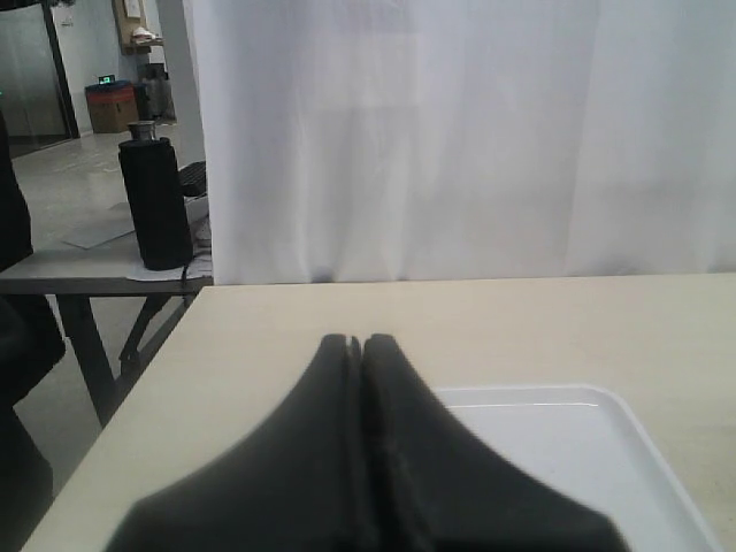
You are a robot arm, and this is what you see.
the black bottle at x=155, y=201 depth from viewpoint ... 86.4 centimetres
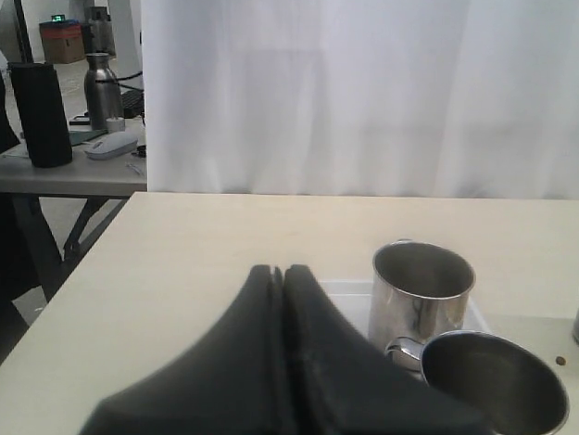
the point at x=536, y=36 depth from viewpoint ... 59.4 centimetres
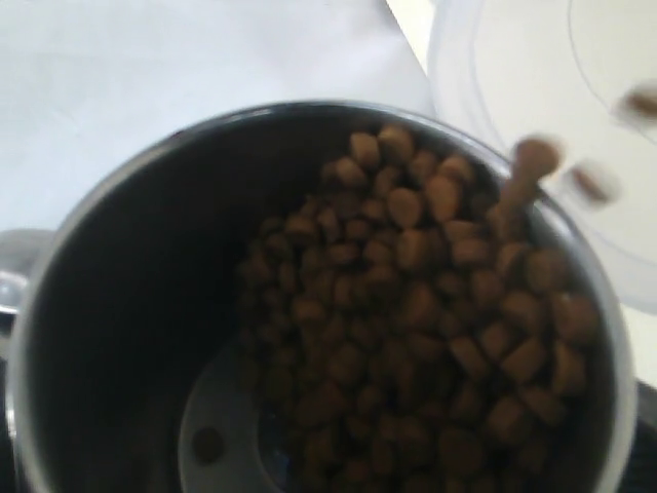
the point at x=319, y=83 depth from viewpoint ... 41.0 centimetres
